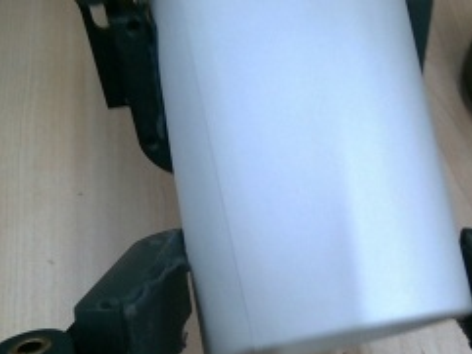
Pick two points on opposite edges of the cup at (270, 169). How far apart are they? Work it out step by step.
True size ≈ 5.1 cm
Endpoints: (176, 187), (434, 138)
Apparent size = √((434 - 176)² + (187 - 138)²) = 263 px
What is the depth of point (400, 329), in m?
0.08
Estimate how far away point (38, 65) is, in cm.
22.9
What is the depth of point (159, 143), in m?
0.12
